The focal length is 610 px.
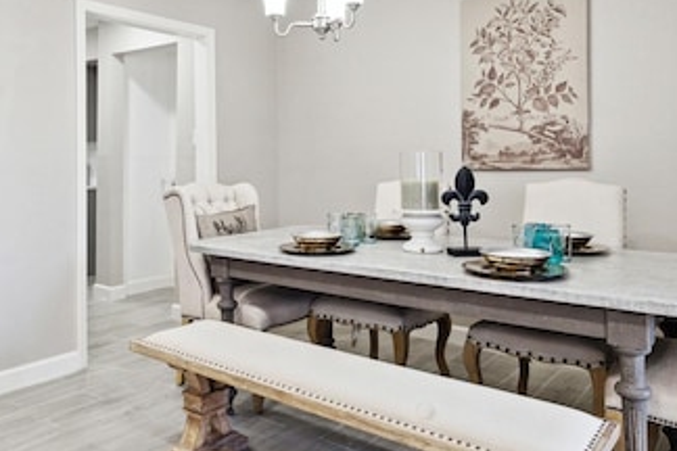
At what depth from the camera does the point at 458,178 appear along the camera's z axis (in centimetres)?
236

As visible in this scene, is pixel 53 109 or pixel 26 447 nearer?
pixel 26 447

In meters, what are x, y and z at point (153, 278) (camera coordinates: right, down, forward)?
(-1.63, 0.45, 5.33)

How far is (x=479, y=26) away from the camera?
3.72 meters

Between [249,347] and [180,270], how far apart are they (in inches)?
37.6

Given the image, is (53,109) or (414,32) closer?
(53,109)

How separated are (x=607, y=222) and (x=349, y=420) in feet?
5.57

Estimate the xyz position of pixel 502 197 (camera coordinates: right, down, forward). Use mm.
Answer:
(955, -184, 3751)

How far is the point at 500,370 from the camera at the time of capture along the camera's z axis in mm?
3492

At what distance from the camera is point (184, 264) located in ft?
9.76

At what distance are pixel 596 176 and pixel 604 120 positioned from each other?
0.31 metres

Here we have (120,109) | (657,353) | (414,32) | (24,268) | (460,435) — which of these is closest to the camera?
(460,435)

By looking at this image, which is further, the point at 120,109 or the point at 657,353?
the point at 120,109

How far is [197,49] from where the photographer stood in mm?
4225

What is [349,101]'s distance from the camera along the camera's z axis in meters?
4.32

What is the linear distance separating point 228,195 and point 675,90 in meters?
2.34

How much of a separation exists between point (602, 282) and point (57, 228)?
269 centimetres

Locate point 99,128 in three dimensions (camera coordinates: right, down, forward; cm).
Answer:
(-209, -85, 511)

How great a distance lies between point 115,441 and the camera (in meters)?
2.55

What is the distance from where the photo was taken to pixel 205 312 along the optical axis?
2943 mm

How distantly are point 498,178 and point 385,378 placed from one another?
214 centimetres

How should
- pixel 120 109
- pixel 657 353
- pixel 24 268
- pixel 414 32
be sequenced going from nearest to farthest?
1. pixel 657 353
2. pixel 24 268
3. pixel 414 32
4. pixel 120 109

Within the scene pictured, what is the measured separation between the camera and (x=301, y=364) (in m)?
2.05
